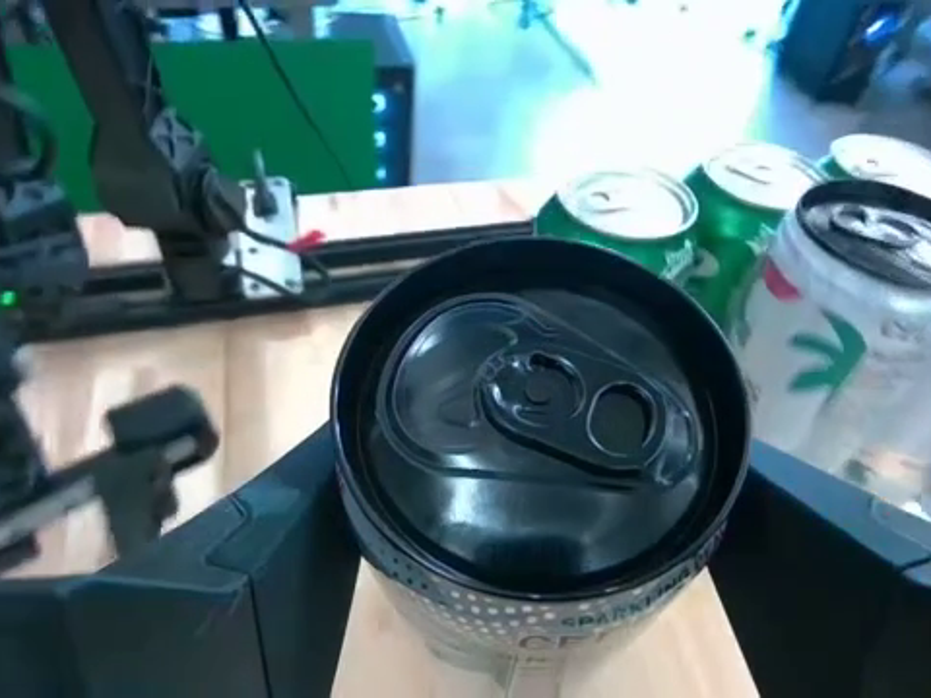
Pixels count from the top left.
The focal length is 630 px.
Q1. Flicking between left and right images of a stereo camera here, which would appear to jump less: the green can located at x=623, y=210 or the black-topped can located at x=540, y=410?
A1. the green can

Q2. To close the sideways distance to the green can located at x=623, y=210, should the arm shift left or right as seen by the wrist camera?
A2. right

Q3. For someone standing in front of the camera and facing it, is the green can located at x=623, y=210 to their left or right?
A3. left

